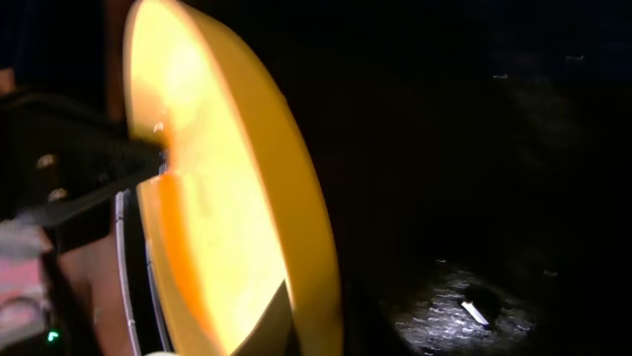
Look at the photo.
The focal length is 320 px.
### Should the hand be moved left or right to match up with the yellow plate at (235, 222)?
Left.

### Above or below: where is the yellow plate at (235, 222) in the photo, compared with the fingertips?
Above.

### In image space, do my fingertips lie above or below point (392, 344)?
Above.

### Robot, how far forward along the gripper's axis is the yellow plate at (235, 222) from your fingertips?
5.6 cm.

